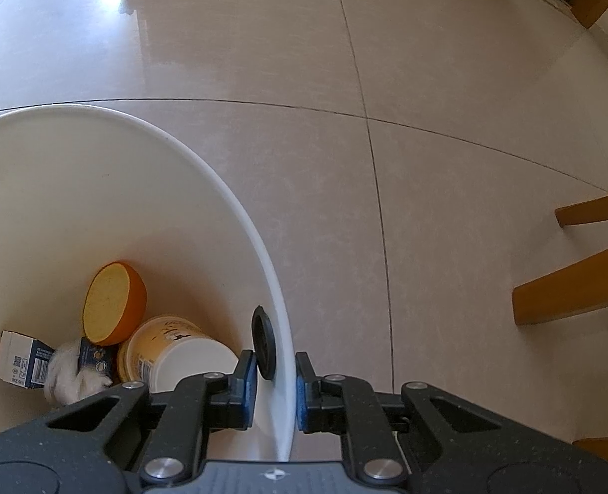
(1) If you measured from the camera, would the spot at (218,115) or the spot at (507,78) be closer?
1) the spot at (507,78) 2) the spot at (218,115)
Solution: 2)
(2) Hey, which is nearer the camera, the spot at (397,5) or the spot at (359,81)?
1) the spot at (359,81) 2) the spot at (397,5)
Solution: 1)
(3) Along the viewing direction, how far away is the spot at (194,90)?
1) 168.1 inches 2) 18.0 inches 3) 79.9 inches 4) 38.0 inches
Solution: 2)
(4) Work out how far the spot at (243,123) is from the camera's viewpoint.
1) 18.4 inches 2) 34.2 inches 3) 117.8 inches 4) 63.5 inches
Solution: 1)
